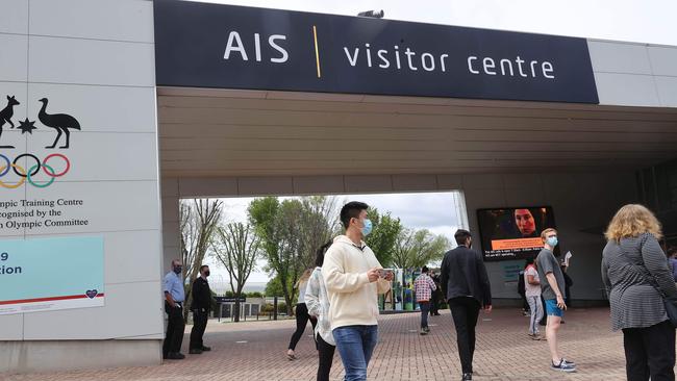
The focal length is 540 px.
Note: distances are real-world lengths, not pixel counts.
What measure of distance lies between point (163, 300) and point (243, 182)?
30.3 feet

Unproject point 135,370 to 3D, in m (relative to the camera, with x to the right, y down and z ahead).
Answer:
(-2.77, 2.46, 7.37)

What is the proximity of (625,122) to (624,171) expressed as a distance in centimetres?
776

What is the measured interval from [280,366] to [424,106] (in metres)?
6.30

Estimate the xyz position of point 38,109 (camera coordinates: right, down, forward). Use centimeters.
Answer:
(-436, -117, 782)

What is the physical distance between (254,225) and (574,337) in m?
29.4

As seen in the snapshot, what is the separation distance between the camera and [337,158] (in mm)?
15500

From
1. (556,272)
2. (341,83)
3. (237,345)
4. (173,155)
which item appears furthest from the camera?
(173,155)

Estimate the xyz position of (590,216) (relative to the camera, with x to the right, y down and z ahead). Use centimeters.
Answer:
(933, 95, 1998)

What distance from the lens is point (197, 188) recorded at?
16.6 m

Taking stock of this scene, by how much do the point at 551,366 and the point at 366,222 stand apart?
4.11 meters

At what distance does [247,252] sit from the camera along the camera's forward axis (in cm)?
3747

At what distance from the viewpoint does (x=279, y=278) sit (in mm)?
37469

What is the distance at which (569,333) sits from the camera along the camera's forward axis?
10406 millimetres

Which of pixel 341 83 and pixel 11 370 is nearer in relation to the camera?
pixel 11 370

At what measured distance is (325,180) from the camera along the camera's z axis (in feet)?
57.8

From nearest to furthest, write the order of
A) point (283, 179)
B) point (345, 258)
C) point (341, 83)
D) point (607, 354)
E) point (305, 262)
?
1. point (345, 258)
2. point (607, 354)
3. point (341, 83)
4. point (283, 179)
5. point (305, 262)

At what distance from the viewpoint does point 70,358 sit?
7.35 meters

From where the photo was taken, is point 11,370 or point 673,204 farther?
point 673,204

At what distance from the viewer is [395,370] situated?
6980 mm

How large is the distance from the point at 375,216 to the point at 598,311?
29.6 metres

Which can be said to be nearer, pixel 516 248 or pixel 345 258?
pixel 345 258

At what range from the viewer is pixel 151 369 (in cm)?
748
